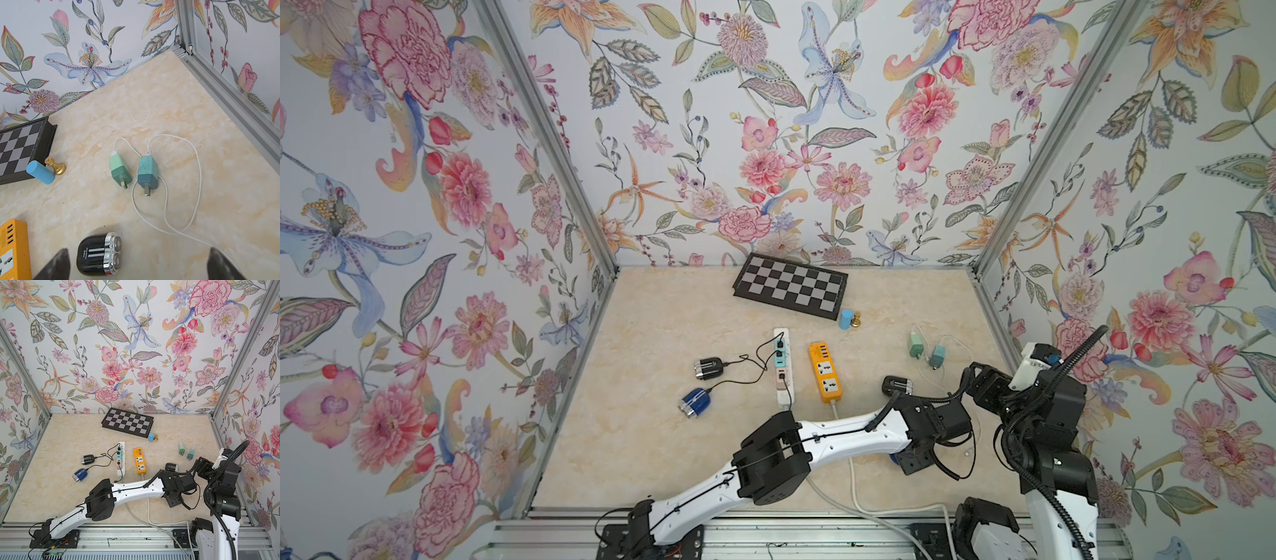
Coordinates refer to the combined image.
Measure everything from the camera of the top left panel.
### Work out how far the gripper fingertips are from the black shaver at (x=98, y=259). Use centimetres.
22.3 cm.

